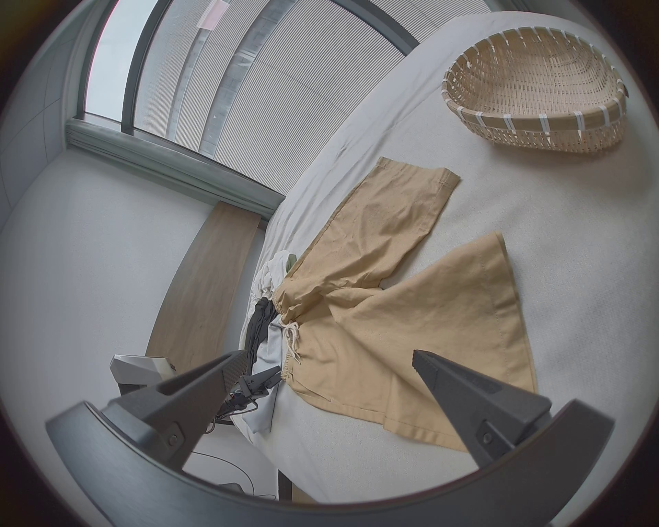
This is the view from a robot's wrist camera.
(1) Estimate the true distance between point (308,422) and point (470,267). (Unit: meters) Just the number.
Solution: 0.359
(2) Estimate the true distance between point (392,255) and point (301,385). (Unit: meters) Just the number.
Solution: 0.296
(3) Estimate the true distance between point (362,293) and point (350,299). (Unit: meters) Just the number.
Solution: 0.025
